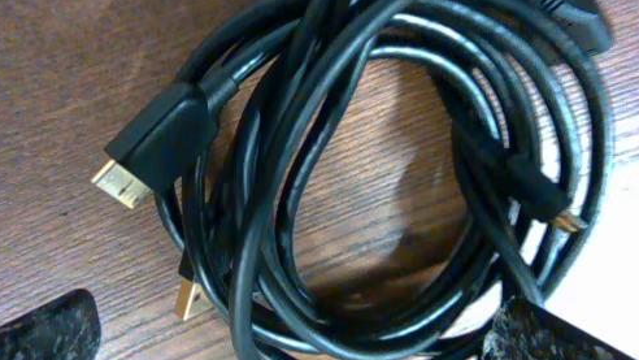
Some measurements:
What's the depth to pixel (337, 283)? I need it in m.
0.150 m.
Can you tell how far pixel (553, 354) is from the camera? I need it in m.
0.079 m.
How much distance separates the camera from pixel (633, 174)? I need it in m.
0.165 m.
